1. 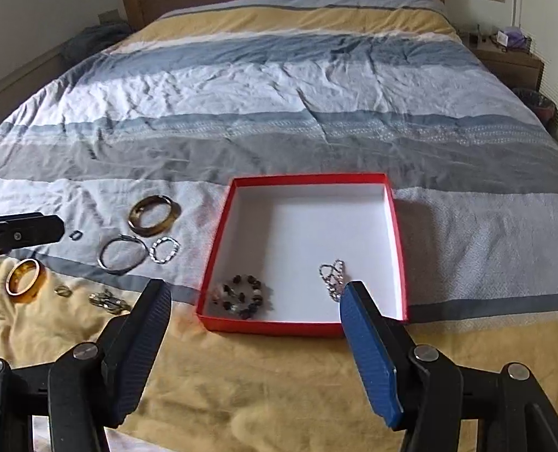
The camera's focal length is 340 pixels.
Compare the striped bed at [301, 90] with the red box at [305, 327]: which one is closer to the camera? red box
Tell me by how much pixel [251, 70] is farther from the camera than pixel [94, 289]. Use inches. 19.6
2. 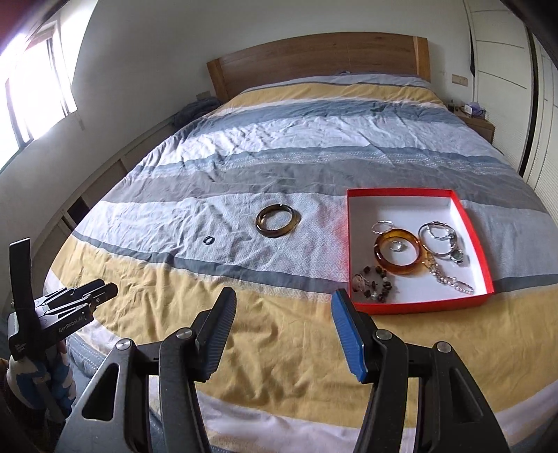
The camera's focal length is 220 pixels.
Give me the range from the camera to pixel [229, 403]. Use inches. 7.5
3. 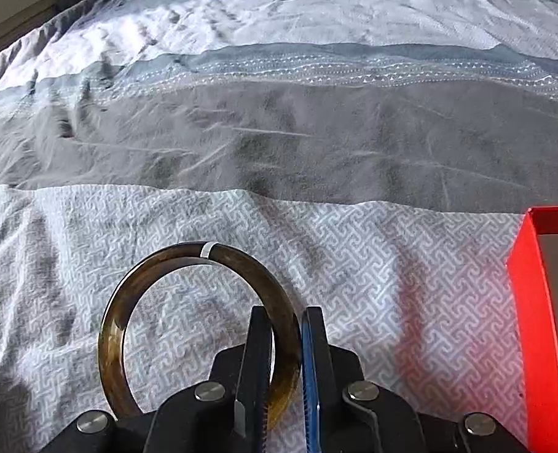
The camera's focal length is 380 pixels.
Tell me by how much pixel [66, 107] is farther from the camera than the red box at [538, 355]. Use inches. 11.0
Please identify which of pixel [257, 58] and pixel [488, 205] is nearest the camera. pixel [488, 205]
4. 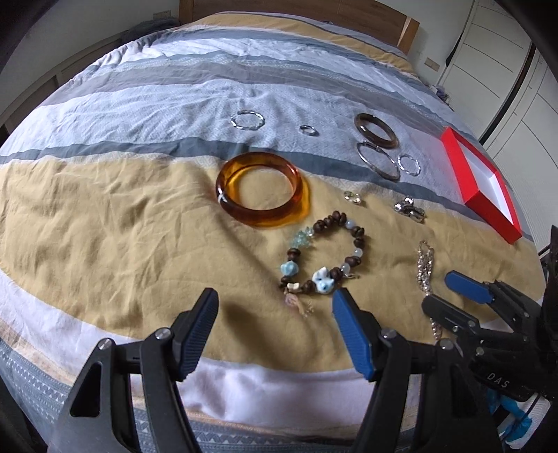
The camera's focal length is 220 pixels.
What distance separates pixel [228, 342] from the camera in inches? 4.6
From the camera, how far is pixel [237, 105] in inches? 9.6
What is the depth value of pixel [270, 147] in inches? 8.3
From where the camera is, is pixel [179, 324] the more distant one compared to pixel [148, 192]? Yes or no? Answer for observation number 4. No.
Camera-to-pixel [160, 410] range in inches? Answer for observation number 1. 10.9
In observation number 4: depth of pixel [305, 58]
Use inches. 18.5
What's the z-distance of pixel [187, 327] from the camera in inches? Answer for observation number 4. 3.0
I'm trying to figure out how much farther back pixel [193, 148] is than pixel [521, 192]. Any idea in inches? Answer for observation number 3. 2.9
